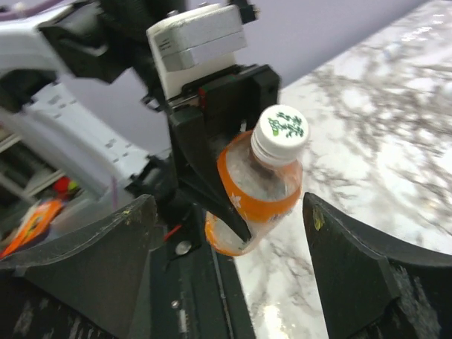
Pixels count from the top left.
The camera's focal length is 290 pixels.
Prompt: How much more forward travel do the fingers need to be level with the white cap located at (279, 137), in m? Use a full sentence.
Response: The approach-axis offset between the TCP and the white cap located at (279, 137) is 0.029 m.

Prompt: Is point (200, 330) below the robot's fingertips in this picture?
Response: Yes.

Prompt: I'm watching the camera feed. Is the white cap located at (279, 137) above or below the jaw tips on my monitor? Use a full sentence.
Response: The white cap located at (279, 137) appears above the jaw tips in the shot.

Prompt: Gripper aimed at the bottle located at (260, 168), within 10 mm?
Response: no

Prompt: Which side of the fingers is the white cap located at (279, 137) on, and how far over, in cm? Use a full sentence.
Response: The left-right offset of the white cap located at (279, 137) with respect to the end effector is 2.8 cm right.

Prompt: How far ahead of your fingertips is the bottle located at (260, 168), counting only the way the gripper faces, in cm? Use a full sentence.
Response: Depth-wise, along the approach, the bottle located at (260, 168) lies in front of the fingers by 3.8 cm.

